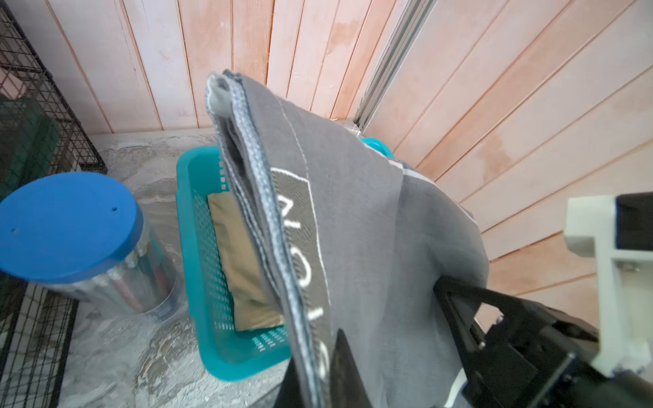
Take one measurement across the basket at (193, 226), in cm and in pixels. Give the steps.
Real size ≈ 23.7 cm
Edges: (176, 165), (255, 374)
Apparent size = √((255 − 176)² + (374 − 165)²) = 223 px
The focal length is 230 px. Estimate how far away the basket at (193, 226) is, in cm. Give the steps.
Distance from the camera = focal length × real size / apparent size = 230 × 23.7 / 223 = 24.4 cm
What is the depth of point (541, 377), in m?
0.113
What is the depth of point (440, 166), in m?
0.494
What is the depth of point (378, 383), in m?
0.160
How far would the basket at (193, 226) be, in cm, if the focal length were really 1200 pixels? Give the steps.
Distance from the camera = focal length × real size / apparent size = 1200 × 23.7 / 223 = 127.5 cm
